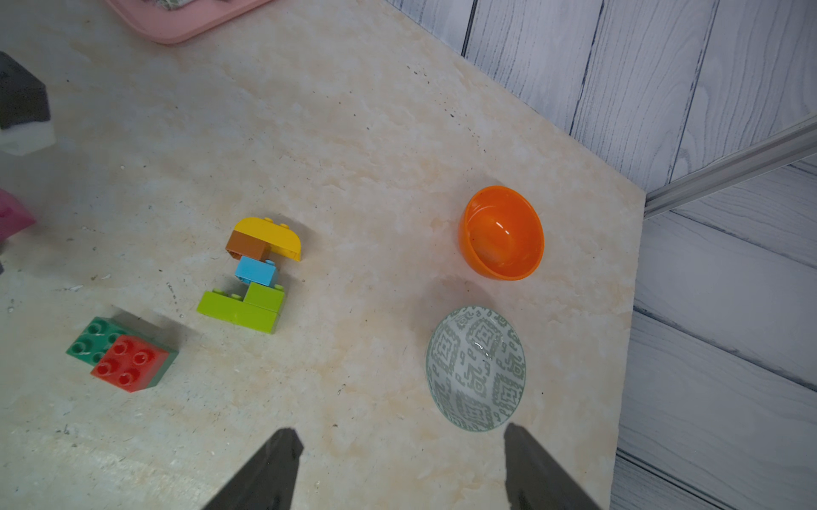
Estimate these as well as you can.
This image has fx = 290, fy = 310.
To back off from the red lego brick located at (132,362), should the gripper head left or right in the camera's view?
right
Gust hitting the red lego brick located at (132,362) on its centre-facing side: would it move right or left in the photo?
left
